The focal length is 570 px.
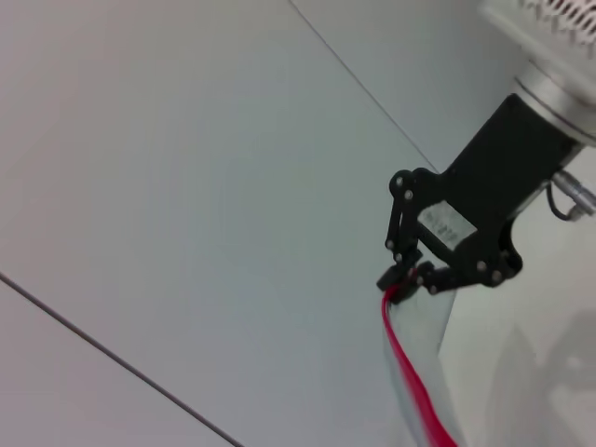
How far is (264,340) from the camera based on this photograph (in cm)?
46.6

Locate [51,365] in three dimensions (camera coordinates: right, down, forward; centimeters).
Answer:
(-15.0, 8.8, 35.8)

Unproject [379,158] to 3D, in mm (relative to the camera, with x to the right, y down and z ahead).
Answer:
(95, -73, 617)

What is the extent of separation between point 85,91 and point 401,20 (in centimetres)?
40.8

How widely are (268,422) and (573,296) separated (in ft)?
0.963

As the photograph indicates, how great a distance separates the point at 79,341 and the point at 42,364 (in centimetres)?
2.6

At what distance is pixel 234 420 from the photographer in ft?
1.414

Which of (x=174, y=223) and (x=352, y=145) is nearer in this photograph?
(x=174, y=223)

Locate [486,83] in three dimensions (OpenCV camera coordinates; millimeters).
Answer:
(259, -190, 760)

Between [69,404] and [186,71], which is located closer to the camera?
[69,404]

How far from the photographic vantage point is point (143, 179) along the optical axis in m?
0.431

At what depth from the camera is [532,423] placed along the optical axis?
0.459 meters

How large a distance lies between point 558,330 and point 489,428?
10.6 cm

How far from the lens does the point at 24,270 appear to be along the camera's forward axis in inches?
14.29

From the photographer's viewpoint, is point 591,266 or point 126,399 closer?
point 126,399

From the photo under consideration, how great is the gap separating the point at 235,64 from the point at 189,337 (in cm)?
24.9

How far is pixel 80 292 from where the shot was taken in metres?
0.381

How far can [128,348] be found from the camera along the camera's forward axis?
0.393 meters

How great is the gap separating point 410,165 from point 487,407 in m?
0.274

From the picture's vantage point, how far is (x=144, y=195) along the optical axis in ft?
1.405

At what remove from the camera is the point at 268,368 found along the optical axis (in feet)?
1.516
